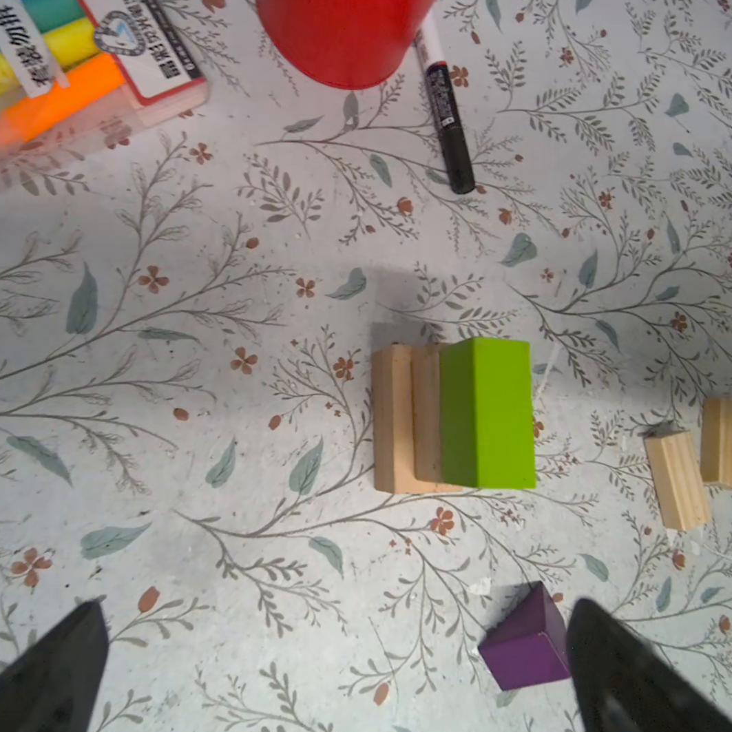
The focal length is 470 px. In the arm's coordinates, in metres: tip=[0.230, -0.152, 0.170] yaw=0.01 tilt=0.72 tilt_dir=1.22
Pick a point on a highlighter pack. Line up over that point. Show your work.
Highlighter pack: at (25, 56)
Spot straight below the gripper: (242, 529)
Gap right in the picture: about -0.115 m
Gap up in the picture: about 0.215 m
Picture right, in the arm's axes = (cos(yaw), sin(yaw)) = (cos(0.01), sin(0.01)) = (1.000, 0.010)
Picture up, in the arm's axes = (-sin(yaw), cos(yaw)) = (-0.010, 1.000)
Move = gap right * picture right + gap up * picture up = -0.115 * (1.000, 0.010) + 0.215 * (-0.010, 1.000) = (-0.117, 0.214) m
Goal = tip + move = (0.230, -0.152) + (-0.117, 0.214) = (0.113, 0.062) m
Length of the move = sqrt((-0.117)^2 + 0.214^2) = 0.244 m
Lined up already (within 0.02 m)? 0.244 >= 0.02, so no
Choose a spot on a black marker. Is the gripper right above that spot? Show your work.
Black marker: at (443, 105)
Spot straight below the gripper: (242, 529)
Gap right in the picture: about 0.123 m
Gap up in the picture: about 0.250 m
Picture right, in the arm's axes = (cos(yaw), sin(yaw)) = (cos(0.01), sin(0.01)) = (1.000, 0.010)
Picture up, in the arm's axes = (-sin(yaw), cos(yaw)) = (-0.010, 1.000)
Move = gap right * picture right + gap up * picture up = 0.123 * (1.000, 0.010) + 0.250 * (-0.010, 1.000) = (0.120, 0.251) m
Goal = tip + move = (0.230, -0.152) + (0.120, 0.251) = (0.350, 0.099) m
Length of the move = sqrt(0.120^2 + 0.251^2) = 0.278 m
Lined up (within 0.02 m)? 0.278 >= 0.02, so no
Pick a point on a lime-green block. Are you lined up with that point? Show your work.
Lime-green block: at (489, 458)
Spot straight below the gripper: (242, 529)
Gap right in the picture: about 0.091 m
Gap up in the picture: about 0.032 m
Picture right, in the arm's axes = (cos(yaw), sin(yaw)) = (cos(0.01), sin(0.01)) = (1.000, 0.010)
Picture up, in the arm's axes = (-sin(yaw), cos(yaw)) = (-0.010, 1.000)
Move = gap right * picture right + gap up * picture up = 0.091 * (1.000, 0.010) + 0.032 * (-0.010, 1.000) = (0.091, 0.033) m
Goal = tip + move = (0.230, -0.152) + (0.091, 0.033) = (0.321, -0.119) m
Length of the move = sqrt(0.091^2 + 0.033^2) = 0.097 m
Lined up (within 0.02 m)? 0.097 >= 0.02, so no
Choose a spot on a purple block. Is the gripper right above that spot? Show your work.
Purple block: at (521, 650)
Spot straight below the gripper: (242, 529)
Gap right in the picture: about 0.155 m
Gap up in the picture: about -0.067 m
Picture right, in the arm's axes = (cos(yaw), sin(yaw)) = (cos(0.01), sin(0.01)) = (1.000, 0.010)
Picture up, in the arm's axes = (-sin(yaw), cos(yaw)) = (-0.010, 1.000)
Move = gap right * picture right + gap up * picture up = 0.155 * (1.000, 0.010) + (-0.067) * (-0.010, 1.000) = (0.156, -0.065) m
Goal = tip + move = (0.230, -0.152) + (0.156, -0.065) = (0.386, -0.217) m
Length of the move = sqrt(0.156^2 + (-0.065)^2) = 0.169 m
Lined up (within 0.02 m)? 0.169 >= 0.02, so no
